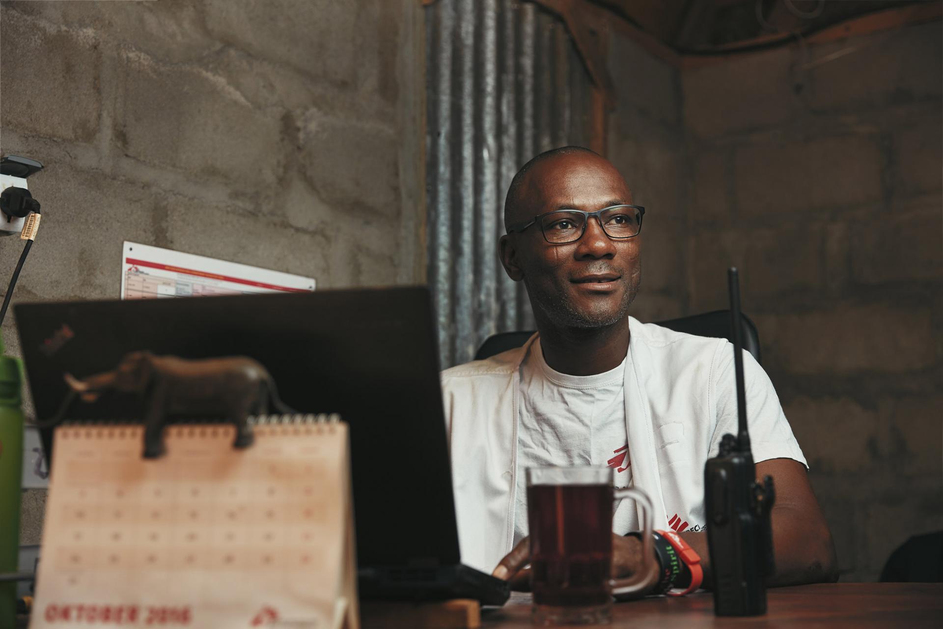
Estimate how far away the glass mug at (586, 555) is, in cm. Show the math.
Opposite edges: (589, 466), (589, 623)
Real size ≈ 12.2 cm
Size in the image = 623 - 466 = 157 px
Focal length ≈ 950 px
Depth = focal length * real size / size in the image = 950 * 12.2 / 157 = 73.8 cm
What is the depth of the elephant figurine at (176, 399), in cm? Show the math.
Opposite edges: (67, 398), (270, 373)
Real size ≈ 13.6 cm
Size in the image = sqrt((270 - 67)^2 + (398 - 373)^2) = 205 px
Depth = focal length * real size / size in the image = 950 * 13.6 / 205 = 63.0 cm
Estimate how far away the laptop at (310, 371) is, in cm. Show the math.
Opposite edges: (16, 306), (505, 601)
Real size ≈ 41.6 cm
Size in the image = sqrt((505 - 16)^2 + (601 - 306)^2) = 571 px
Depth = focal length * real size / size in the image = 950 * 41.6 / 571 = 69.2 cm
